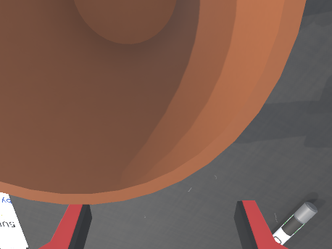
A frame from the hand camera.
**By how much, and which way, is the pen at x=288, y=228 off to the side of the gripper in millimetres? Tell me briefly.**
For the pen at x=288, y=228: 89 mm to the right.

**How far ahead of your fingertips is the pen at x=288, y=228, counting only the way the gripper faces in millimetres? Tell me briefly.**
36 mm forward.

